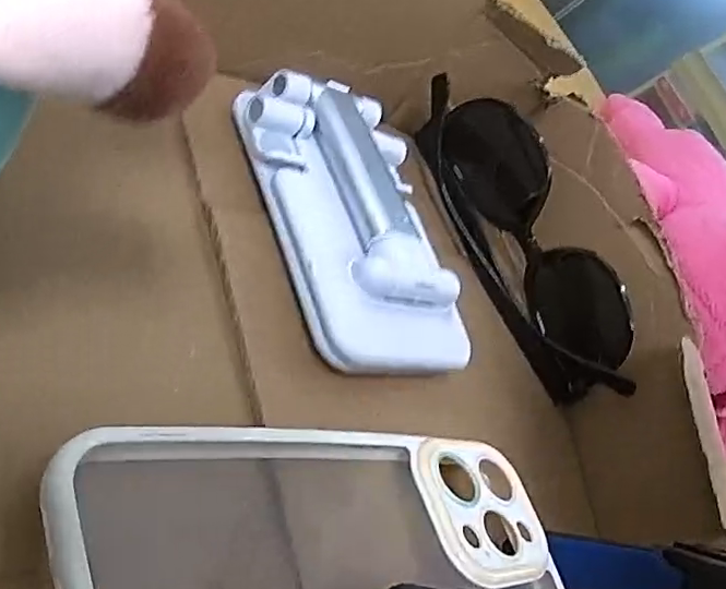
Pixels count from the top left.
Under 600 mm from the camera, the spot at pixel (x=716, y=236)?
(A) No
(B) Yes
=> B
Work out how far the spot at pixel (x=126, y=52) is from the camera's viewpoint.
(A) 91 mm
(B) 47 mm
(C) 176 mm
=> A
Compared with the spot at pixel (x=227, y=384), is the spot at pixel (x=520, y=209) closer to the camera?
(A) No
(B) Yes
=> A
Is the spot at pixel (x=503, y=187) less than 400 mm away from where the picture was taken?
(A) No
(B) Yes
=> B
